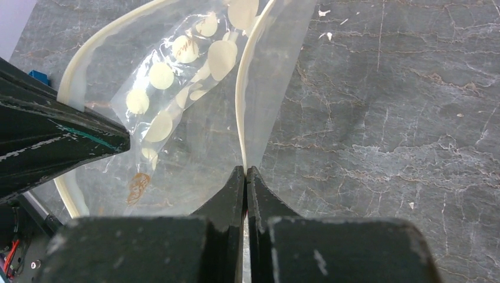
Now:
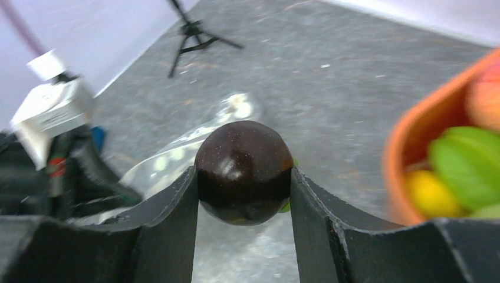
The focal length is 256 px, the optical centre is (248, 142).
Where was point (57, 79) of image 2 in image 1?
moved
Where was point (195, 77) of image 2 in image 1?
out of view
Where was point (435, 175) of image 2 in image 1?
out of view
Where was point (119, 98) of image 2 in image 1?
[52, 23]
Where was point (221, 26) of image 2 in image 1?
out of view
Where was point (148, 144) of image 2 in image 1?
[116, 72]
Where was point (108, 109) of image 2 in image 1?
[43, 45]
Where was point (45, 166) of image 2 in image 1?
out of view
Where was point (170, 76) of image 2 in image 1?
out of view
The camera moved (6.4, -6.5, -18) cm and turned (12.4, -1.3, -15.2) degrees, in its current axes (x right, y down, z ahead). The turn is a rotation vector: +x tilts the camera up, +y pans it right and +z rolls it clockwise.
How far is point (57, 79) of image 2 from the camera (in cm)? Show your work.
In image 1: it moved, so can't triangulate
Estimated depth ≈ 21.9 cm
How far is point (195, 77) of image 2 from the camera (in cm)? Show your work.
In image 1: out of view, so can't triangulate
Estimated depth ≈ 58.2 cm
